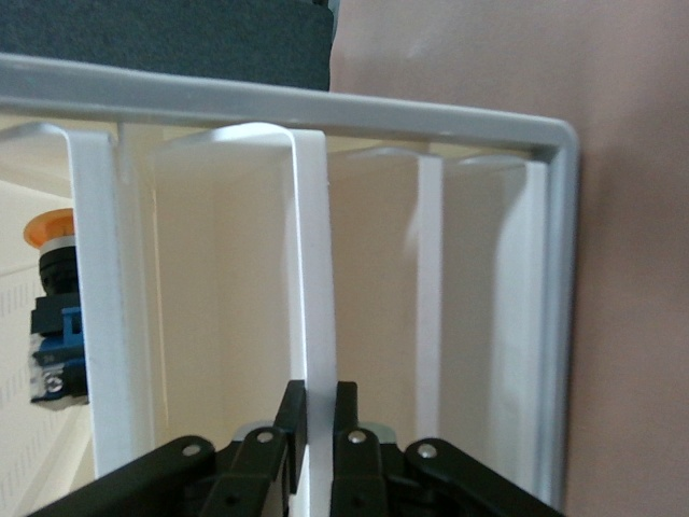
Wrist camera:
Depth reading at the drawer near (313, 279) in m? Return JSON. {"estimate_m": 0.145}
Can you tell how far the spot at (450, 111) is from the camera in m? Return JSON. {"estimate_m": 0.181}
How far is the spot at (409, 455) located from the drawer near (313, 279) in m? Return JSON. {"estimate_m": 0.063}
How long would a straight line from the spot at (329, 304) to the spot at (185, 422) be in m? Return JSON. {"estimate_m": 0.136}
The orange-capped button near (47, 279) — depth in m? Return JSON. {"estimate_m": 0.167}
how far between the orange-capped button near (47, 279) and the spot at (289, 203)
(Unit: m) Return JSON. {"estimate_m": 0.103}
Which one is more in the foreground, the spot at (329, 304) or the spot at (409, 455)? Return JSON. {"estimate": "spot at (409, 455)"}
